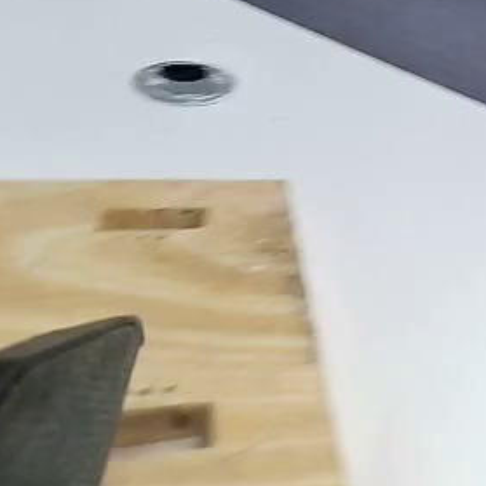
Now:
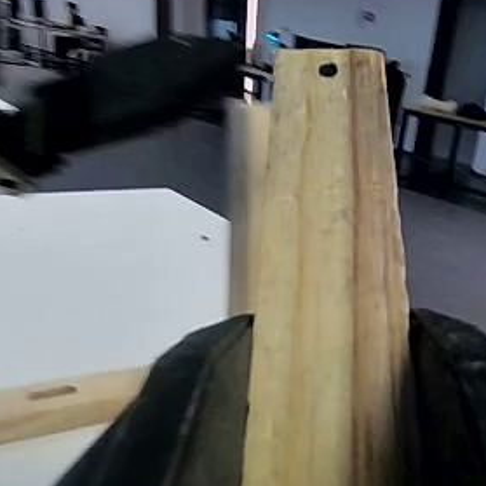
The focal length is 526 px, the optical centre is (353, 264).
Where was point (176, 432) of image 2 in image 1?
on the gripper
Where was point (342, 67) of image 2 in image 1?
moved
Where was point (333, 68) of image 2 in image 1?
moved
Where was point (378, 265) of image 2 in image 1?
moved
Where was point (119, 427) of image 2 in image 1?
on the gripper
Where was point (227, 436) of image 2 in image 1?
on the gripper
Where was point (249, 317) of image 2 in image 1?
on the gripper
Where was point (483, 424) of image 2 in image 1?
on the gripper
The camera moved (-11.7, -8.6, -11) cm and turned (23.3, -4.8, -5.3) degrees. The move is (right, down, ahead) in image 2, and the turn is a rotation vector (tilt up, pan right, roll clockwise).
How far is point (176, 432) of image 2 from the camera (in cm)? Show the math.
Same point in image 1: it moves with the camera, so can't triangulate
Depth by eye: about 6.3 cm
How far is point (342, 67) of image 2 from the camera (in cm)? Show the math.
Same point in image 1: it moved, so can't triangulate
Depth by eye: about 14.1 cm
